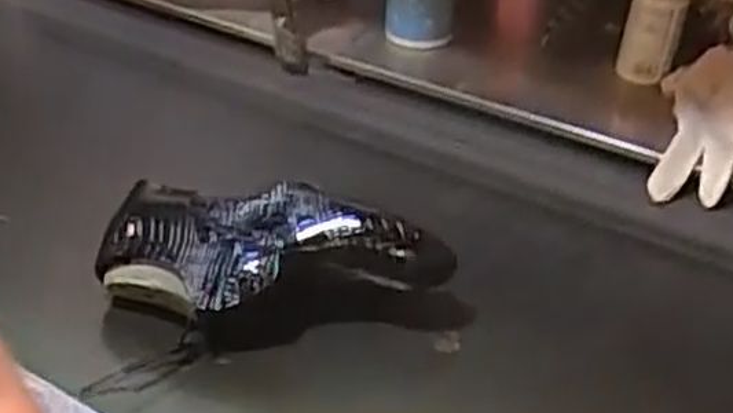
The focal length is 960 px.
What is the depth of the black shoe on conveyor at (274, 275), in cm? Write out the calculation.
Opposite edges: (94, 265), (456, 265)
Physical size ~ 25.8 cm
Size in the image = 456 - 94 = 362 px
Depth = focal length * physical size / size in the image = 960 * 25.8 / 362 = 68.4 cm
